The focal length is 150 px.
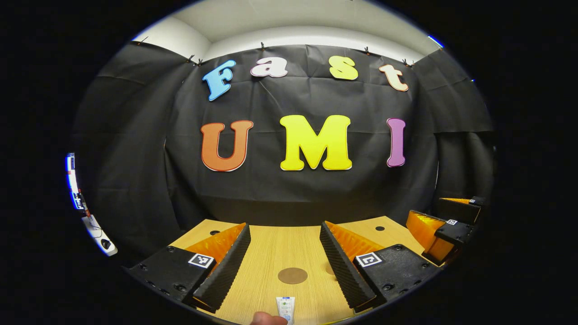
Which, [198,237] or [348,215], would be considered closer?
[198,237]

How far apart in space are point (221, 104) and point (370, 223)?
1.085 metres

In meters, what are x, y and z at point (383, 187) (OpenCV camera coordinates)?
(0.507, 0.119, 0.651)

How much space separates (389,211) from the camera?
67.4 cm

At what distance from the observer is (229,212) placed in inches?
26.36

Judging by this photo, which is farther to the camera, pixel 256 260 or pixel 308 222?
pixel 308 222

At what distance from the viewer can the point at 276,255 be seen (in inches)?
17.30

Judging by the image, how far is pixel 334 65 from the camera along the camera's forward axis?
628 millimetres

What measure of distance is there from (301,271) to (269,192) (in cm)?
41.9

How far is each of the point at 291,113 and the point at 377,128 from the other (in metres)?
0.457

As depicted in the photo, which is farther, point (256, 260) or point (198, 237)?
point (198, 237)

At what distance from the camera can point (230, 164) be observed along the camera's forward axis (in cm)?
65.7

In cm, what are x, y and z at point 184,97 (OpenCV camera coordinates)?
(-66.0, -50.3, 63.5)

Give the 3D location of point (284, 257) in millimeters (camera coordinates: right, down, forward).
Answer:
(-14, 367, 430)

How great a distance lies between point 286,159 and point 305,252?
45.6 cm

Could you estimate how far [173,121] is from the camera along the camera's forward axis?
0.627m

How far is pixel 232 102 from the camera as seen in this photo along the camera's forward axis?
662mm

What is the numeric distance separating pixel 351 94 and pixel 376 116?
0.634ft

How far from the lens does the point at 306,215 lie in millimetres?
682

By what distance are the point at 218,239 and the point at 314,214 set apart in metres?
0.646

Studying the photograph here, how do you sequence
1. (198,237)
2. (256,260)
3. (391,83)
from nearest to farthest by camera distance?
(256,260)
(198,237)
(391,83)

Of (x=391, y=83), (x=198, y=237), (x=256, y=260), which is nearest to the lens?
(x=256, y=260)

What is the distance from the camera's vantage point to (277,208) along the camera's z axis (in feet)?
2.214
